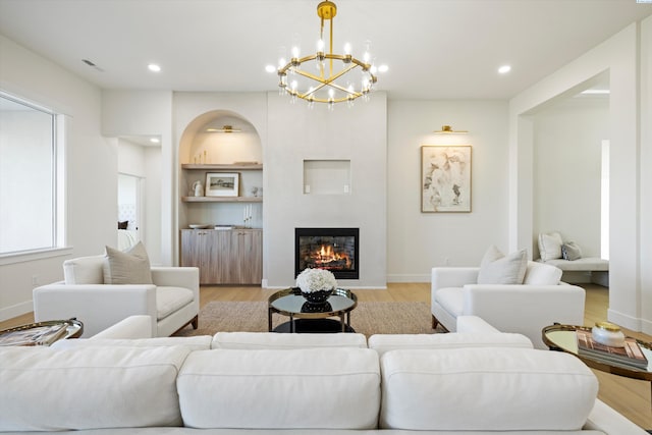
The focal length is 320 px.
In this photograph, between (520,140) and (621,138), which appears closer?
(621,138)

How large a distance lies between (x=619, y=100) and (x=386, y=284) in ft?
11.6

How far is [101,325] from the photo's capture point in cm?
238

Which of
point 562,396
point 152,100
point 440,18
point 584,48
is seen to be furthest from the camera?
point 152,100

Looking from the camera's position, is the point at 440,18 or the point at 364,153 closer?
the point at 440,18

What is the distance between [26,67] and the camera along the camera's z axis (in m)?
3.76

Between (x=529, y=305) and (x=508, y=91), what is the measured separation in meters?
3.83

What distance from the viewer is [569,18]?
3.06 meters

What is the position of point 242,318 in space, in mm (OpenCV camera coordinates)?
(-910, 1106, 3561)

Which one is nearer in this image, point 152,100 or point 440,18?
point 440,18

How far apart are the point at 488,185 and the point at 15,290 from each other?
652 cm

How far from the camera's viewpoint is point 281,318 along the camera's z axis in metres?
3.49

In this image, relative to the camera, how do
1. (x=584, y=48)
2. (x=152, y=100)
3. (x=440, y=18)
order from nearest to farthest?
(x=440, y=18) → (x=584, y=48) → (x=152, y=100)

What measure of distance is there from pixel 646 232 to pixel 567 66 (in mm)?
2205

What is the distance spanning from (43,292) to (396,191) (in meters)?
4.50

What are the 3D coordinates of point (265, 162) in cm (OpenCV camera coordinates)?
(-92, -84, 495)

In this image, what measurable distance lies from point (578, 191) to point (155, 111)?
679 centimetres

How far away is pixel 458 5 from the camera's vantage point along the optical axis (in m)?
2.88

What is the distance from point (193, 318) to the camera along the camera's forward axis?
10.2 feet

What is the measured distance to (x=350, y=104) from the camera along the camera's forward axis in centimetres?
303

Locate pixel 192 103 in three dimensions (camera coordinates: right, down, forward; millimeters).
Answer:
(-2062, -1757, 5000)

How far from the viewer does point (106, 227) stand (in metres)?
4.96

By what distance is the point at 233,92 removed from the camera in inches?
196
